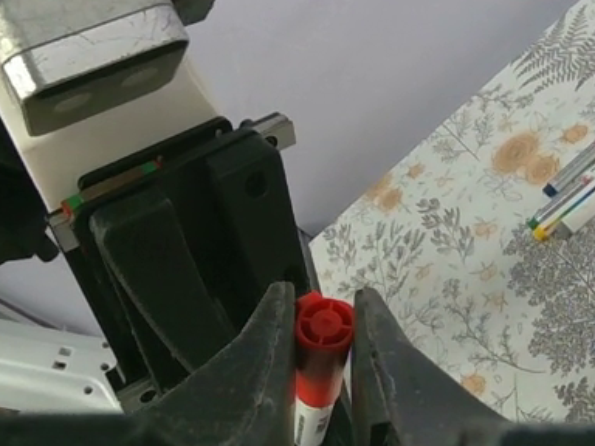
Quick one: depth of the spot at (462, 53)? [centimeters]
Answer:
Around 69.1 centimeters.
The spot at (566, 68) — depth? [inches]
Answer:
It's roughly 22.9 inches from the lens.
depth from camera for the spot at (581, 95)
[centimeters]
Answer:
54.8 centimeters.
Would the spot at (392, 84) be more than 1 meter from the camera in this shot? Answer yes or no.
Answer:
No
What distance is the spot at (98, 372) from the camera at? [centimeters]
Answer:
45.3 centimeters from the camera.
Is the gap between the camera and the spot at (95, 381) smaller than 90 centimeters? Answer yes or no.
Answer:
Yes
